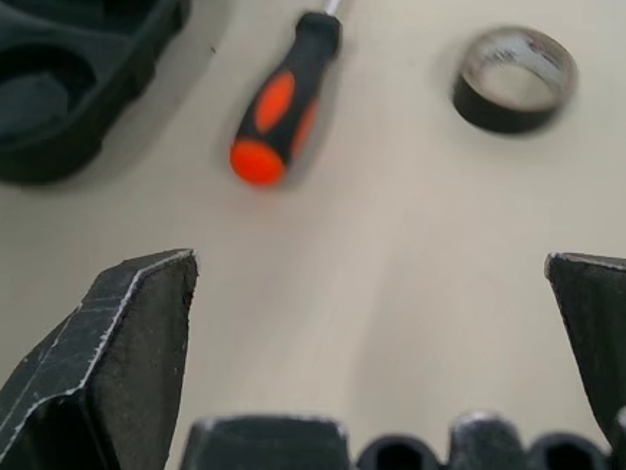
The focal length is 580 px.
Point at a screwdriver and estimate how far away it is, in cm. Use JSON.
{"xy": [272, 138], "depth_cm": 21.2}
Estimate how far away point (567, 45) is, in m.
0.281
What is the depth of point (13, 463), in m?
0.053
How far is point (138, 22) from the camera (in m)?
0.259
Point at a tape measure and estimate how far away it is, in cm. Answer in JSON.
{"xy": [491, 104], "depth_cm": 24.1}
